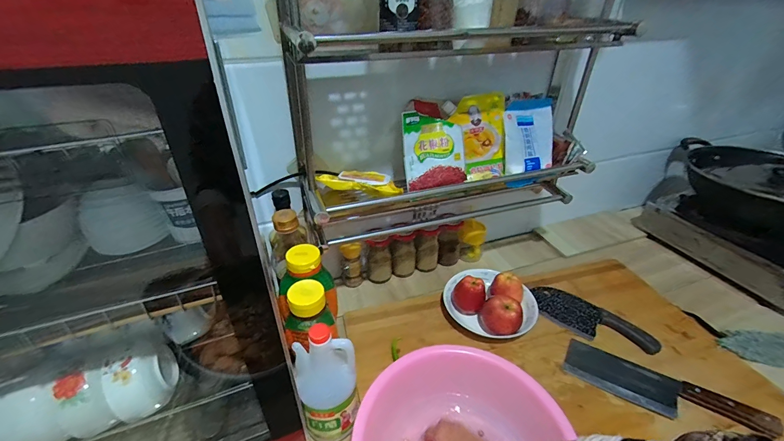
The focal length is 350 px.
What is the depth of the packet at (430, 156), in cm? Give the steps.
Edges: (412, 110), (412, 192)
Real size parallel to the image plane ~ 15.0 cm
Size in pixels = 192 - 110 = 82 px
Depth = focal length * real size / size in pixels = 350 * 15.0 / 82 = 64.0 cm
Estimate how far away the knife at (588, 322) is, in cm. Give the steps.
Edges: (529, 289), (660, 351)
Real size parallel to the image plane ~ 29.3 cm
Size in pixels = sqrt((660 - 529)**2 + (351 - 289)**2) = 145 px
Depth = focal length * real size / size in pixels = 350 * 29.3 / 145 = 70.7 cm
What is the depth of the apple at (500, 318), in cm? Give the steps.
Edges: (478, 315), (523, 315)
Real size parallel to the image plane ~ 8.6 cm
Size in pixels = 523 - 478 = 45 px
Depth = focal length * real size / size in pixels = 350 * 8.6 / 45 = 66.9 cm
